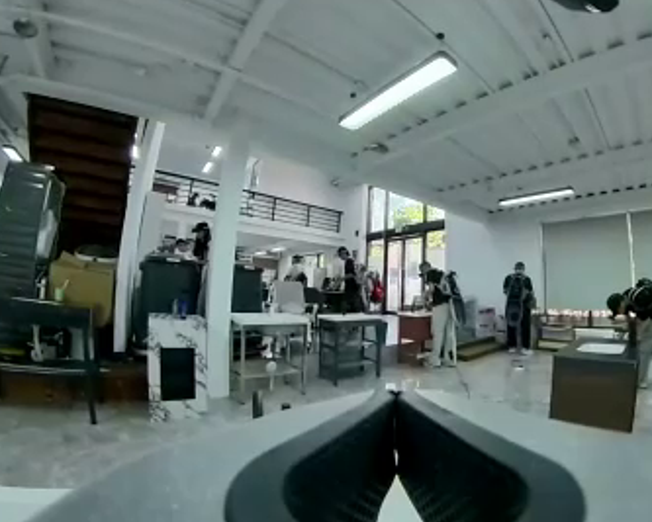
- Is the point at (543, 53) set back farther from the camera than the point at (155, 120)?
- No
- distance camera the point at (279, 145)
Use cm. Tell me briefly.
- It's roughly 337 cm from the lens.
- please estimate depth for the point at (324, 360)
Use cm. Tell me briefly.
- The camera is 362 cm from the point at (324, 360).
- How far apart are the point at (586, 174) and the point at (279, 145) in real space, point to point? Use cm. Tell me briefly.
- About 424 cm.
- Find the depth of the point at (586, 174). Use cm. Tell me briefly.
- About 306 cm.
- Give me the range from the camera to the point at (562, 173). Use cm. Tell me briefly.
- Close to 312 cm.
